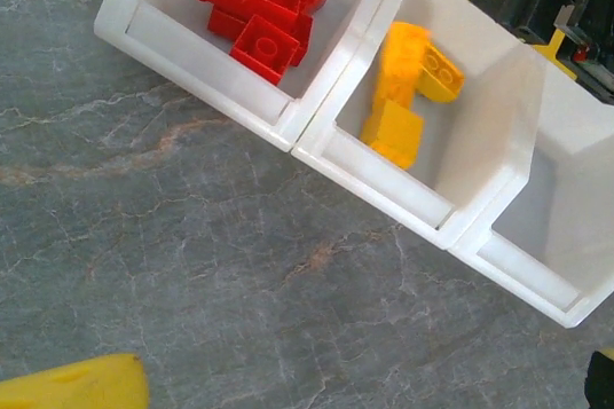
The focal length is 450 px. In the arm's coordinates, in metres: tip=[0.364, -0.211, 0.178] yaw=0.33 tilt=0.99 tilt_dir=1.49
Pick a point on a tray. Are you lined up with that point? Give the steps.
Tray: at (535, 289)
Spot straight below the gripper: (196, 394)
Offset right in the image ~ 0.212 m
Offset up in the image ~ 0.069 m
Image right, in the arm's axes = (cos(yaw), sin(yaw)) = (cos(0.33), sin(0.33)) = (0.946, 0.324)
Image up, in the arm's axes = (-sin(yaw), cos(yaw)) = (-0.324, 0.946)
Move = offset right * image right + offset up * image up = 0.212 * (0.946, 0.324) + 0.069 * (-0.324, 0.946) = (0.178, 0.134) m
Target = tip + move = (0.364, -0.211) + (0.178, 0.134) = (0.542, -0.077) m
Length of the move = sqrt(0.178**2 + 0.134**2) = 0.223 m
Lined up (within 0.02 m)? 0.223 >= 0.02, so no
